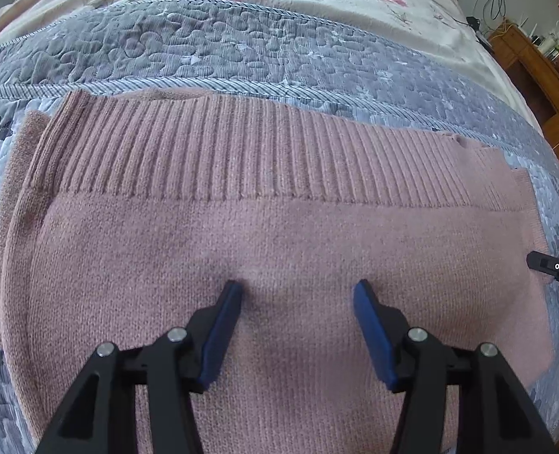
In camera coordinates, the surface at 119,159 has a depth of 4.9 inches.
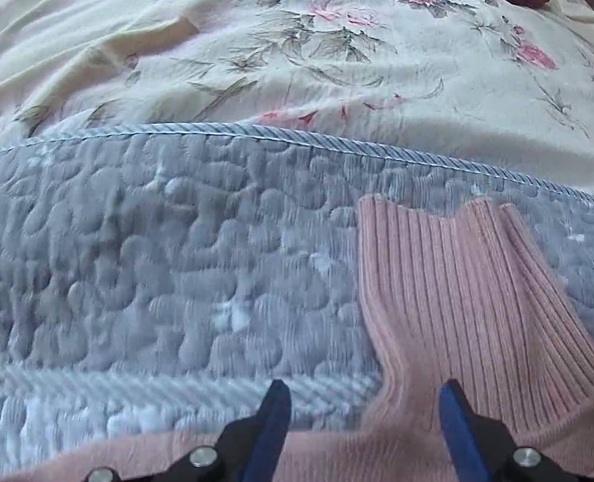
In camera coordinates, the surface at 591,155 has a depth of 11.4 inches.
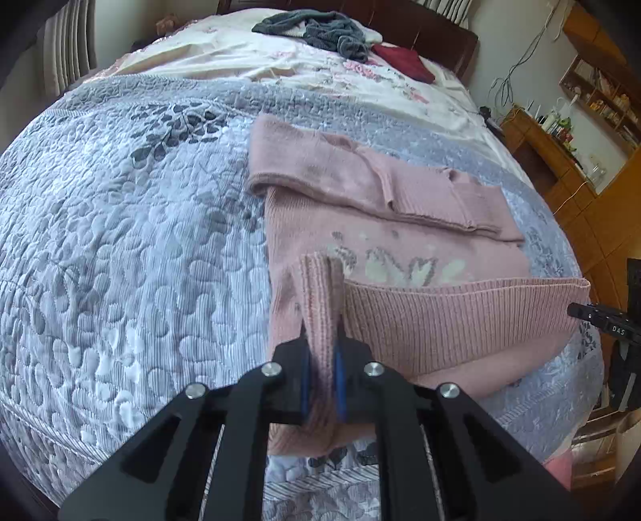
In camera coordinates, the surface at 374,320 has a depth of 5.8 inches.
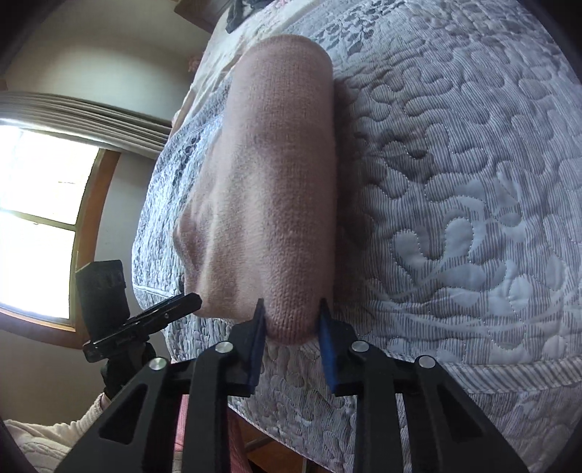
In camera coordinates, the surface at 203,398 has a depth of 2.1 inches.
